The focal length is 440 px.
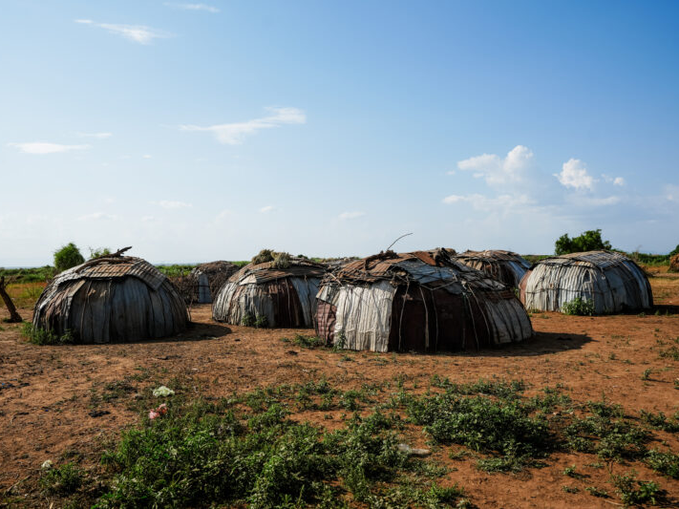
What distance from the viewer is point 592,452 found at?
19.5 ft

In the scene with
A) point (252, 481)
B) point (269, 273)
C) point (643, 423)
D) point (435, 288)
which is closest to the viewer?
point (252, 481)

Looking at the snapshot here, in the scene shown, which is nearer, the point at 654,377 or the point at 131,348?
the point at 654,377

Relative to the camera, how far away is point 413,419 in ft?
22.6

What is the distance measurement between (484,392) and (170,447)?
569cm

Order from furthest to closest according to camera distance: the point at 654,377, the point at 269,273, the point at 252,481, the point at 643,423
the point at 269,273, the point at 654,377, the point at 643,423, the point at 252,481

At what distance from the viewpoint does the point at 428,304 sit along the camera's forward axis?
39.6 ft

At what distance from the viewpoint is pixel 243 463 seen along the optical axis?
17.2 feet

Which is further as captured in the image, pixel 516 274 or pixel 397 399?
pixel 516 274

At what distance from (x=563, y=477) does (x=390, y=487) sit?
2119mm

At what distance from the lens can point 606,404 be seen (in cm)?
758

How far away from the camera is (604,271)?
59.4 ft

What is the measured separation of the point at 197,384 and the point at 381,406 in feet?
13.1

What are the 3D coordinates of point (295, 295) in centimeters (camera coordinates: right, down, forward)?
(-171, 161, 1708)

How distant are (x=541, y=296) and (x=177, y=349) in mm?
15139

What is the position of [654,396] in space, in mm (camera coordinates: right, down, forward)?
(5651, 2561, 8032)

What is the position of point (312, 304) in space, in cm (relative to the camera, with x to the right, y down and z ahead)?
(-105, 194, 1711)

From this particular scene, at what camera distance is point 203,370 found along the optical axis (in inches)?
406

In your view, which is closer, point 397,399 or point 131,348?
point 397,399

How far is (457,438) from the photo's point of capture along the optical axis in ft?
20.7

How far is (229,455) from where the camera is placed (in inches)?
213

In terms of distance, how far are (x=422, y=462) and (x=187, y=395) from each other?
4721 millimetres

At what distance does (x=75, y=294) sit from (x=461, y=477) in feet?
43.1
